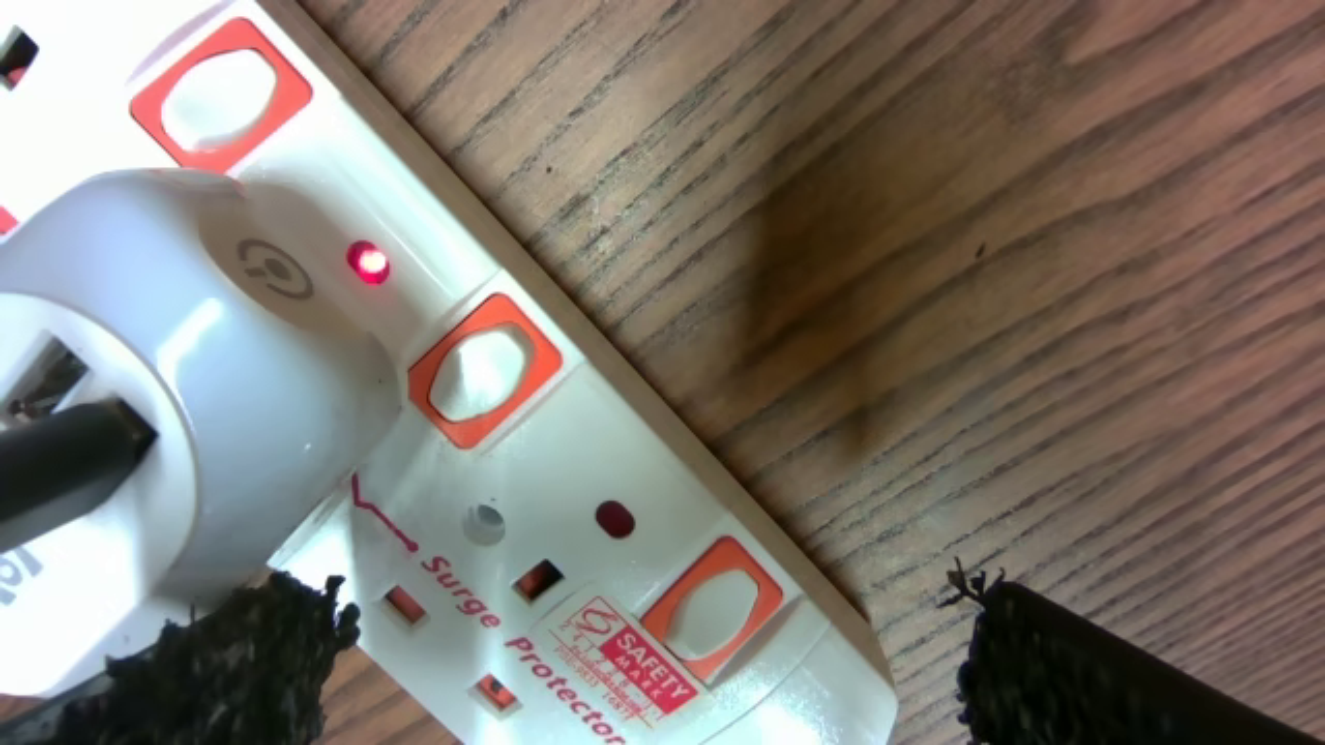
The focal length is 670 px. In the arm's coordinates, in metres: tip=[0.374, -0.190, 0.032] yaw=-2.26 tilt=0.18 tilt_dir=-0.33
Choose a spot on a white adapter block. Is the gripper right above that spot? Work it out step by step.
White adapter block: pixel (601, 609)
Spot straight below the gripper: (661, 559)
Offset right in the image ≈ -0.010 m
Offset up in the image ≈ -0.010 m
Image right, in the arm's axes = (cos(yaw), sin(yaw)) = (cos(-2.26), sin(-2.26)) = (-0.636, -0.772)
Image up, in the arm's axes = (-sin(yaw), cos(yaw)) = (0.772, -0.636)
Move = offset right × image right + offset up × image up = -0.010 × (-0.636, -0.772) + (-0.010) × (0.772, -0.636) = (-0.001, 0.014) m
New position = tip + move = (0.374, -0.190) + (-0.001, 0.014) = (0.373, -0.176) m
Distance to move = √((-0.001)² + 0.014²) = 0.014 m
Lined up (within 0.02 m)? 0.014 < 0.02, so yes
